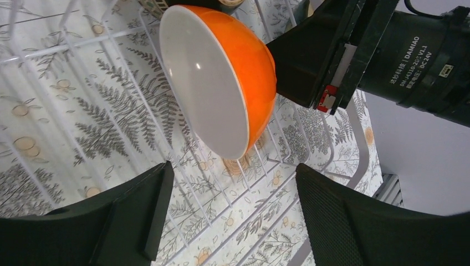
Q1. Would the gripper still be short of the orange bowl near column 239, row 88 after advancing 0.6 inches in the direction it points? Write 1 for yes and 0 for no.
A1. 1

Q2. Is the dish rack near column 271, row 151 less than 3 inches away from the gripper tips or not? Write 1 for yes and 0 for no.
A2. 0

Q3. pointing line of jaws within 0.6 inches of the orange bowl near column 239, row 88
Write 1 for yes and 0 for no.
A3. 0

